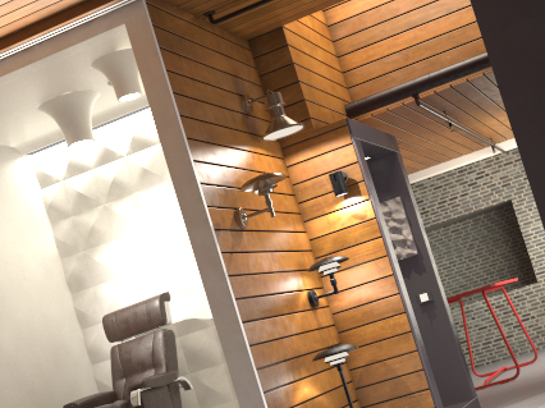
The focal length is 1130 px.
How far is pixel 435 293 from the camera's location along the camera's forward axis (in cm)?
883

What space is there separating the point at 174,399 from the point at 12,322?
1202 mm

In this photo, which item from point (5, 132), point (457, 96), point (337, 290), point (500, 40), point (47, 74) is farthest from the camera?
point (457, 96)

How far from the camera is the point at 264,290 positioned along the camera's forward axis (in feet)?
21.9

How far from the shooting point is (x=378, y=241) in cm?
767

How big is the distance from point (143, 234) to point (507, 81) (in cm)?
329

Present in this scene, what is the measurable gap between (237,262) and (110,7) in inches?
62.1

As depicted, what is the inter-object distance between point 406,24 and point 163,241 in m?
2.68

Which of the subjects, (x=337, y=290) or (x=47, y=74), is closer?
(x=47, y=74)

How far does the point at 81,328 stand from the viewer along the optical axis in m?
8.35

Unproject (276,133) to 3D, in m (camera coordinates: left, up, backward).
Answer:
(-0.03, 0.45, -7.37)

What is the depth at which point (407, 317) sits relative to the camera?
760 cm

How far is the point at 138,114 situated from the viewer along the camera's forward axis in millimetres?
8247

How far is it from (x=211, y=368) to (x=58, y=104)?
6.99ft

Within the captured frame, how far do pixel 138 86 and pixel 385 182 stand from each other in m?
2.69

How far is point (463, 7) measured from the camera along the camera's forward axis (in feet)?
29.3

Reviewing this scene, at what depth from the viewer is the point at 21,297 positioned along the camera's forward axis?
7.74 m

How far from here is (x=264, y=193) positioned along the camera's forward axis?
6.61 m

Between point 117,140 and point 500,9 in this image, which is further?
point 117,140

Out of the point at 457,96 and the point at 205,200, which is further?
the point at 457,96

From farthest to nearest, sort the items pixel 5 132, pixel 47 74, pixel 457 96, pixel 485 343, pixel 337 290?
1. pixel 485 343
2. pixel 457 96
3. pixel 5 132
4. pixel 337 290
5. pixel 47 74

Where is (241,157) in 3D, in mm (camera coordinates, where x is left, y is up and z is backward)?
(194, 283, -7070)

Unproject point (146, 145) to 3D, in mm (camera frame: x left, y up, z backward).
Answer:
(908, 421, -8220)
